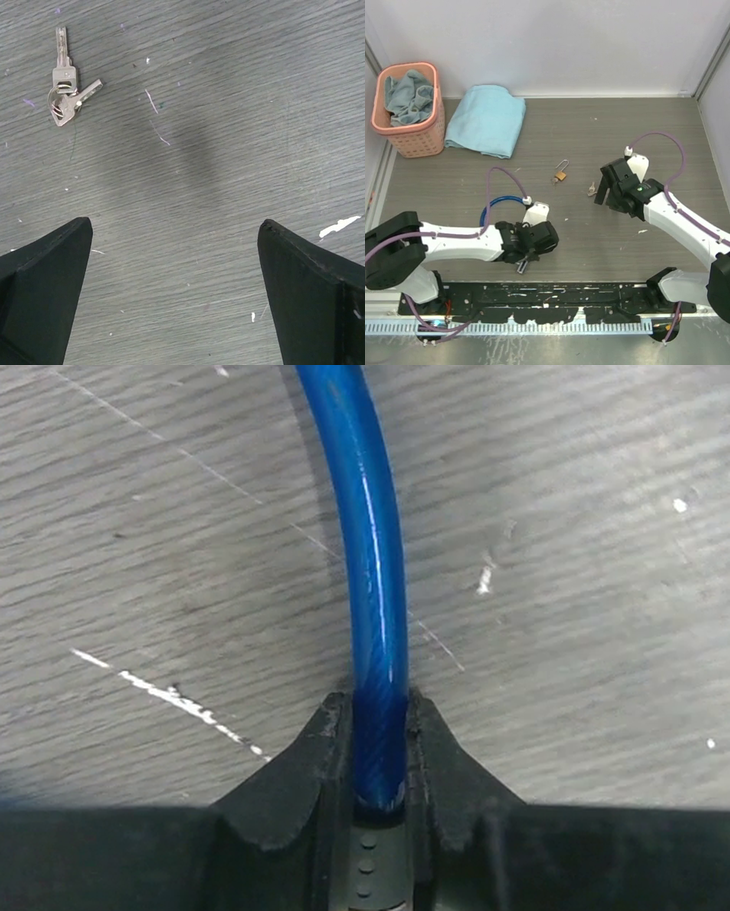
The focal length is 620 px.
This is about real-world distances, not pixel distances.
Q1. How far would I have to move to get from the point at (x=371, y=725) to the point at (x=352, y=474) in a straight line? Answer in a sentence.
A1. The segment joining the point at (x=371, y=725) and the point at (x=352, y=474) has a length of 5.3 centimeters.

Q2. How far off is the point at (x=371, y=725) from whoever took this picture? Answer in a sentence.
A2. The scene depth at the point at (x=371, y=725) is 13.6 centimeters.

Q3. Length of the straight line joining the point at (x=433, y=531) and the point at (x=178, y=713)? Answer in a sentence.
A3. The distance separating the point at (x=433, y=531) and the point at (x=178, y=713) is roughly 7.5 centimeters.

